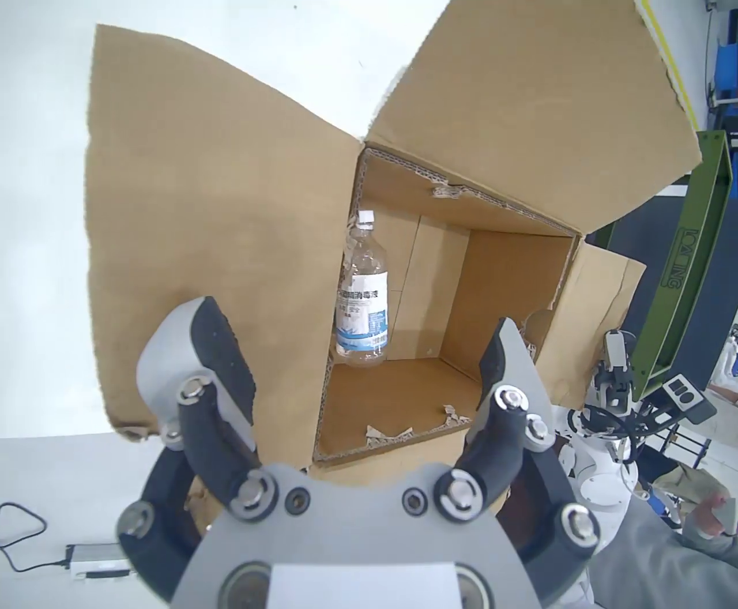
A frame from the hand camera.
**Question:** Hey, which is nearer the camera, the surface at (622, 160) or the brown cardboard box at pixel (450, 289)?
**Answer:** the surface at (622, 160)

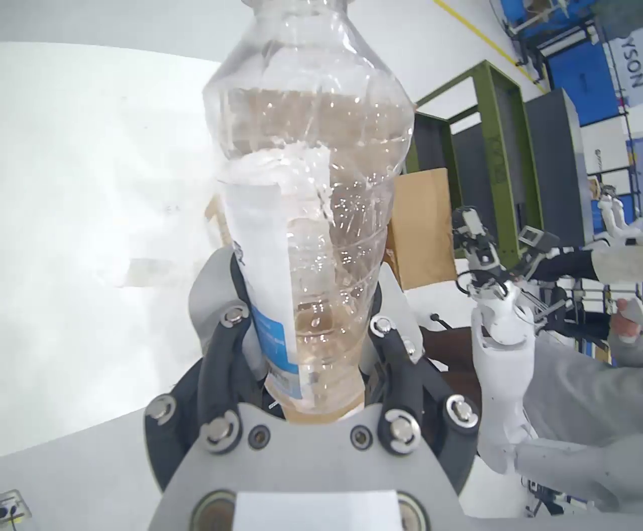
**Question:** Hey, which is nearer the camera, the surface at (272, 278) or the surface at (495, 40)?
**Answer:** the surface at (272, 278)

